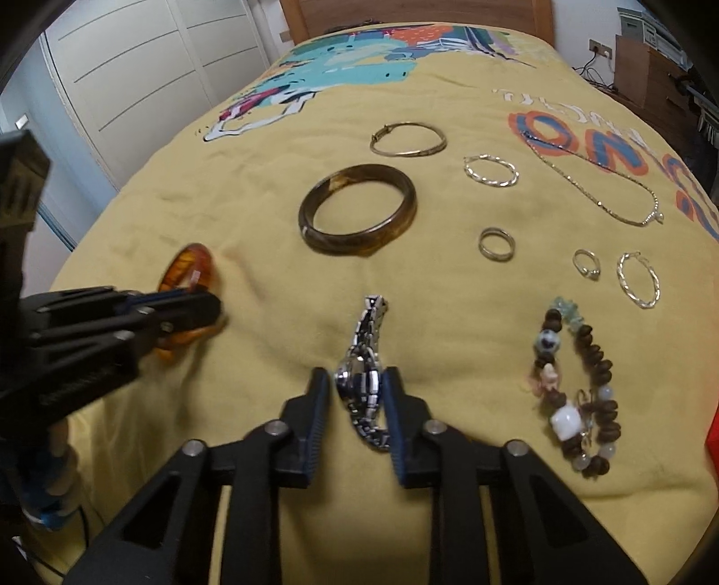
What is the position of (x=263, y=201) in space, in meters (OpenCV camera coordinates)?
(-0.073, -0.081, 0.200)

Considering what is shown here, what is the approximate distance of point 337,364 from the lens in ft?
0.38

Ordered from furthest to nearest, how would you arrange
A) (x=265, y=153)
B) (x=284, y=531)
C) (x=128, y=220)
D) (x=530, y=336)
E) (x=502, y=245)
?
(x=128, y=220), (x=265, y=153), (x=502, y=245), (x=530, y=336), (x=284, y=531)

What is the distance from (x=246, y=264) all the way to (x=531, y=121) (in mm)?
316

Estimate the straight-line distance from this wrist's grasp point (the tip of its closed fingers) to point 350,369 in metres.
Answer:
0.02

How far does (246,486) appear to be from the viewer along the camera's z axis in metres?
0.05

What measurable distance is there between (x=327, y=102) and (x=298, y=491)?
425 millimetres

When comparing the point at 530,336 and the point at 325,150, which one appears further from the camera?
the point at 325,150

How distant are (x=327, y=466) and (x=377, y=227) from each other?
0.12 metres

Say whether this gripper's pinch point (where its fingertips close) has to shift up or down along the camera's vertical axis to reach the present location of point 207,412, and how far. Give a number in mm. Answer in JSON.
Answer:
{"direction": "down", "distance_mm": 18}

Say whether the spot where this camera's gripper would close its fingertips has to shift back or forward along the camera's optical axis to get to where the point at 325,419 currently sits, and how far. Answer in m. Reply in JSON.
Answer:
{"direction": "back", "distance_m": 0.030}

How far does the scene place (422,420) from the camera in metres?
0.08

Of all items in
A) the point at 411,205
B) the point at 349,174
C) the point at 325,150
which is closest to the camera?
the point at 411,205

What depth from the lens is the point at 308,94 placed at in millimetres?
371

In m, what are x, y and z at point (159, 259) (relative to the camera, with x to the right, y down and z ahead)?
(-0.181, -0.040, 0.206)

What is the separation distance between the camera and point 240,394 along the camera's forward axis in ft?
0.39

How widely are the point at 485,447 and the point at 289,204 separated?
0.615ft

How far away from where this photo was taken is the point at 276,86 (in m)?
0.52

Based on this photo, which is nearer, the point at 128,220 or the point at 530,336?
the point at 530,336

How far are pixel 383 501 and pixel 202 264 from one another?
15.4 cm

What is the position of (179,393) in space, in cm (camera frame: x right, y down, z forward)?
(-9.9, 5.1, 12.7)

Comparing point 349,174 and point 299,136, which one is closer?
point 349,174

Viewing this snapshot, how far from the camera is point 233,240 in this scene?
0.18 meters

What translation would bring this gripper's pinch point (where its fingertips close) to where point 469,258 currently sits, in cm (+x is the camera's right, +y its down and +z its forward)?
(5.6, -5.9, 0.0)

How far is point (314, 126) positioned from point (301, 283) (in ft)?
0.75

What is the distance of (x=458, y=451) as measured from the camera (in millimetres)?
64

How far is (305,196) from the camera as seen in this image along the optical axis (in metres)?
0.19
